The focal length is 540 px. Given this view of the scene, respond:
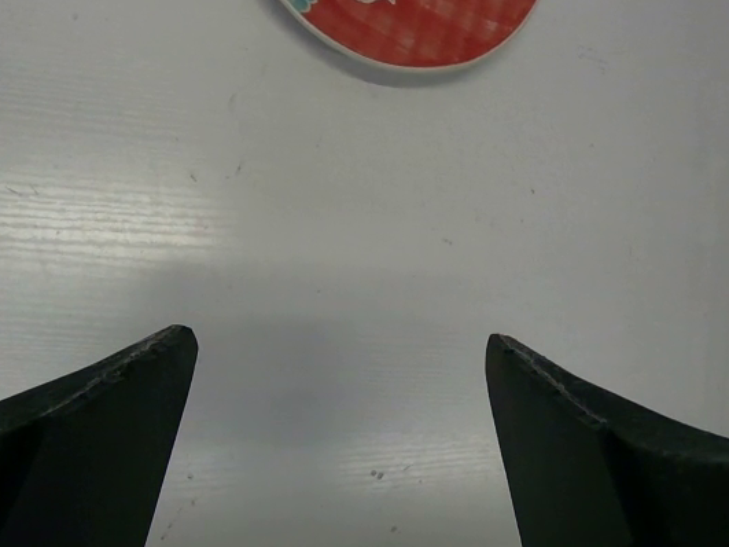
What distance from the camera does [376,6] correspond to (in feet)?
1.068

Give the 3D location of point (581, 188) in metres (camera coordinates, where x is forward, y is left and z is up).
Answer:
(0.400, -0.160, 0.062)

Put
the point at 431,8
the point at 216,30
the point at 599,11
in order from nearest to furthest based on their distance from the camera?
the point at 216,30, the point at 431,8, the point at 599,11

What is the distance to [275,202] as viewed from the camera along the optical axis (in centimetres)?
32.3

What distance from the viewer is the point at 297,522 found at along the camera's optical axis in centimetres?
33.0

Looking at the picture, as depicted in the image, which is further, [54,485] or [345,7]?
[345,7]

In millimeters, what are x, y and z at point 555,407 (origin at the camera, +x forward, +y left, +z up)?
(95, -34, -24)

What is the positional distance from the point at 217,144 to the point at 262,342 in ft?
0.388

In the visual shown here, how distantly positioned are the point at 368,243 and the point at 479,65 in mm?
146

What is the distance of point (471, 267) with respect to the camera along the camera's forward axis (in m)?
0.369

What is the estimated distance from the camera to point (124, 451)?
107mm

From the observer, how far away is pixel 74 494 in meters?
0.089

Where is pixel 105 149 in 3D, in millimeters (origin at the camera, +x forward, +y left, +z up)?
(290, 141, 67)

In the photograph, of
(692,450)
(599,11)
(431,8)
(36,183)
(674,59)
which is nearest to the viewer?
(692,450)

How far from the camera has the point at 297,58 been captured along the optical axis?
12.83 inches

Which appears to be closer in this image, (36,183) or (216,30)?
(36,183)

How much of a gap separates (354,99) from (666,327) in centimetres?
30.5

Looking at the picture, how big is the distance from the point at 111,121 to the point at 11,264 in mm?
92

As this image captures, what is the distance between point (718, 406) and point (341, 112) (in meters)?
0.395

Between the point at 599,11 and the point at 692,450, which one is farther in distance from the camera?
the point at 599,11

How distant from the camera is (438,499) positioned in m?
0.363

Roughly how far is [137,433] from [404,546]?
293 mm

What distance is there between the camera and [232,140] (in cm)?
31.4
